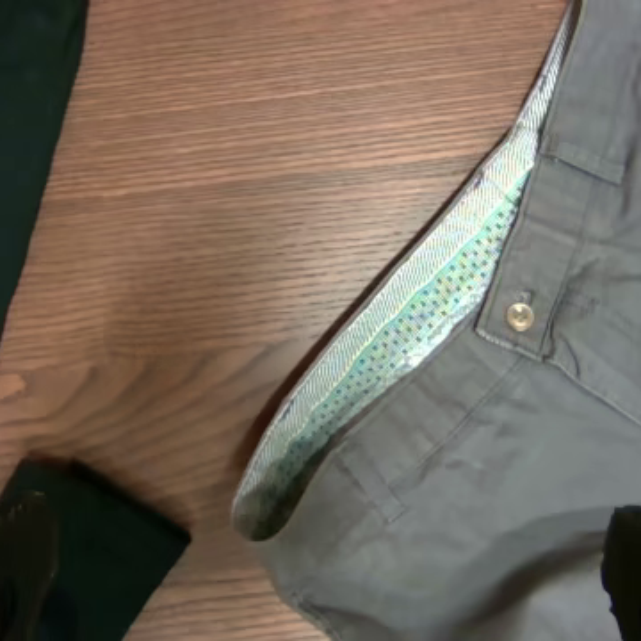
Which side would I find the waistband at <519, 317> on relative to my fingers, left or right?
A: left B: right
B

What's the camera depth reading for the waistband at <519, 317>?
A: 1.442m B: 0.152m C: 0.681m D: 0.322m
D

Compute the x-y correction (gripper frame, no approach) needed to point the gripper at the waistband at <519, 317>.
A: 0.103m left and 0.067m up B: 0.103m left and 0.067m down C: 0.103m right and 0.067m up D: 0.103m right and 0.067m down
D

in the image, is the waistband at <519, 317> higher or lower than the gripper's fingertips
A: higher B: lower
A

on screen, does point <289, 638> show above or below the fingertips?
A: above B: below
B

